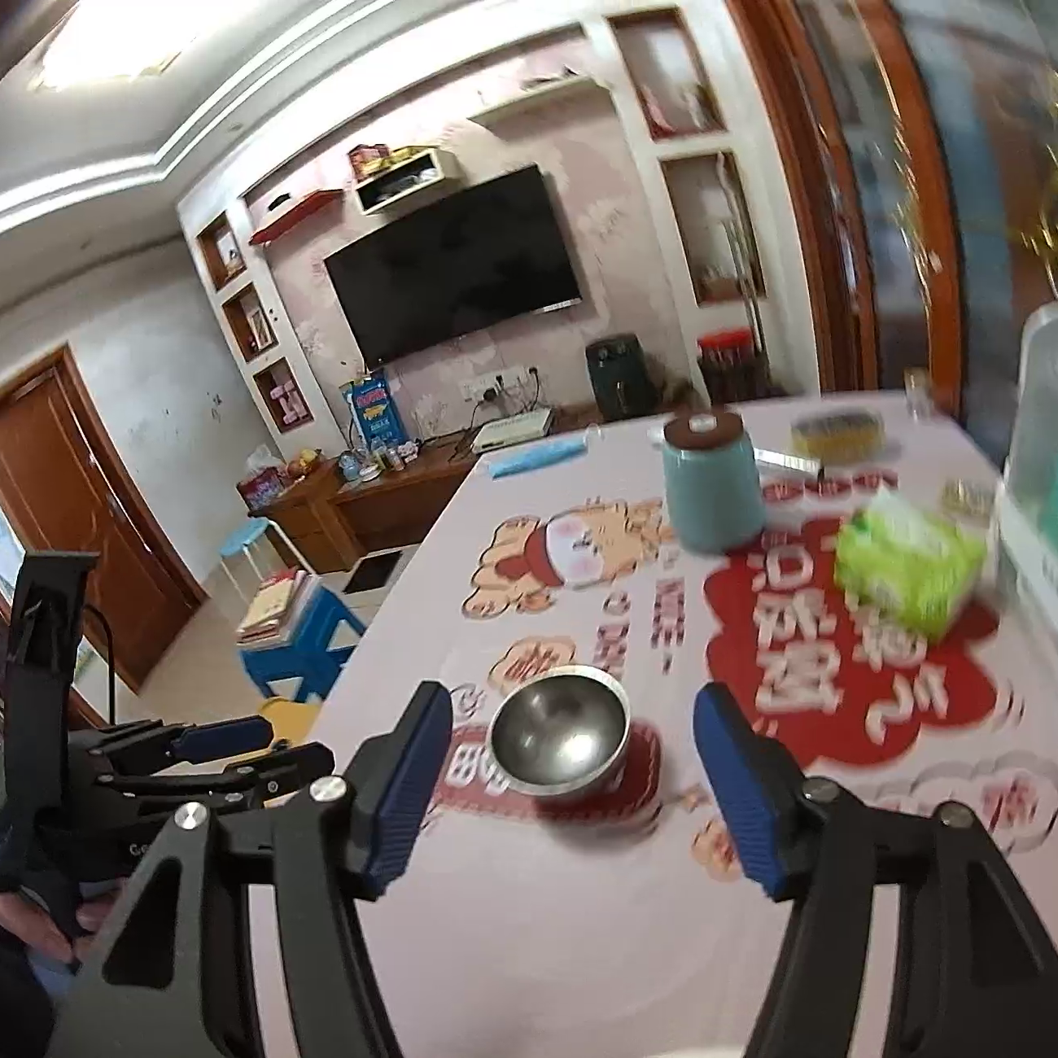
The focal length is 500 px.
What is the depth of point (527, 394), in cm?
216.4
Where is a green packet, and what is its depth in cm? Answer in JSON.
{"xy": [907, 560], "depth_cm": 35.7}
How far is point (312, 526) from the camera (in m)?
2.211
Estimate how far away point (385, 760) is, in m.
0.088
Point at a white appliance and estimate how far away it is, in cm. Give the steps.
Location: (518, 427)
Endpoints: (473, 441), (551, 420)
Size in the image = sqrt((551 - 473)^2 + (441 - 420)^2) = 81 px
Actual size ≈ 34.7 cm
Distance = focal length * actual size / size in the image = 500 * 34.7 / 81 = 214.2 cm
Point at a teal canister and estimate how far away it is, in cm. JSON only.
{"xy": [713, 479], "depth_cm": 48.0}
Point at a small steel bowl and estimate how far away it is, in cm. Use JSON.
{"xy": [559, 736], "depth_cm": 36.9}
